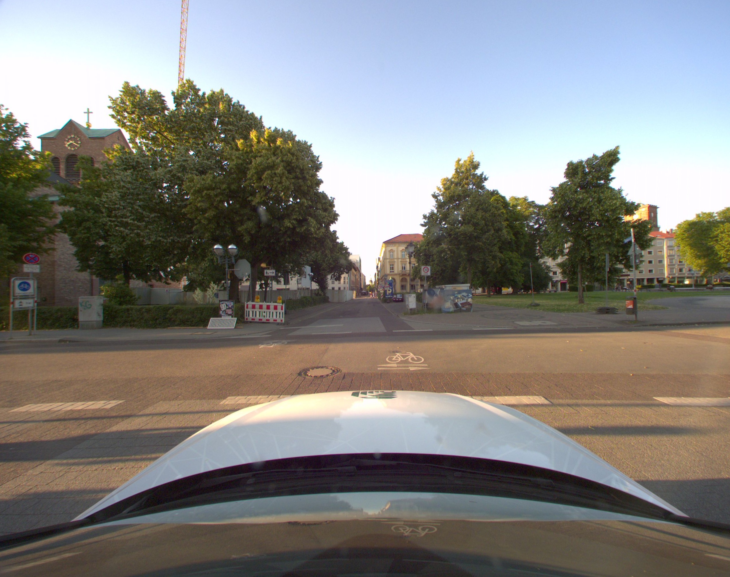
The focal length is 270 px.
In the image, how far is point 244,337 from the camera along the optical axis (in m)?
10.0

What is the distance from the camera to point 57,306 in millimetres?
12763

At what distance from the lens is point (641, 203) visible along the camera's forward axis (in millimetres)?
14585

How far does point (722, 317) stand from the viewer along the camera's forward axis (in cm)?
1143

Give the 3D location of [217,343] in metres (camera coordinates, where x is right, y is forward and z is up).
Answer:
(-4.87, 8.71, -1.76)

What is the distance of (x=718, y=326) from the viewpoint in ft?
30.6

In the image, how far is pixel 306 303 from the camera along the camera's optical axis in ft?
93.8

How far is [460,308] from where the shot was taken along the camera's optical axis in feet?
55.4

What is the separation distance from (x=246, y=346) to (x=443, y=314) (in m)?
11.4

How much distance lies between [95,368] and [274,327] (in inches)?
274

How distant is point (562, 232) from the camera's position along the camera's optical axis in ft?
56.5

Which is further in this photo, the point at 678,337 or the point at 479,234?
the point at 479,234

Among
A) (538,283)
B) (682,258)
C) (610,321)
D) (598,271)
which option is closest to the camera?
(610,321)

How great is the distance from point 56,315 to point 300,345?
13509mm

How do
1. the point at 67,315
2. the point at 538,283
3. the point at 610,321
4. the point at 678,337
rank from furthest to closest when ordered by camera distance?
the point at 538,283
the point at 67,315
the point at 610,321
the point at 678,337

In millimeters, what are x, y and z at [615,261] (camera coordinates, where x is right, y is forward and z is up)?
(15109, 16827, 1530)

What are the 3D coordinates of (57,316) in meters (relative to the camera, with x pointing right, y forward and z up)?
(-14.41, 12.57, -1.35)

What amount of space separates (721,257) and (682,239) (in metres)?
9.64

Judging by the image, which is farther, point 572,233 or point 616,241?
point 572,233

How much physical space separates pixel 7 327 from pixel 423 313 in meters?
20.0

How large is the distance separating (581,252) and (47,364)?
76.7 feet

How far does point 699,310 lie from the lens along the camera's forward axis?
46.1 feet

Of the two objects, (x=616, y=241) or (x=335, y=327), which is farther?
(x=616, y=241)
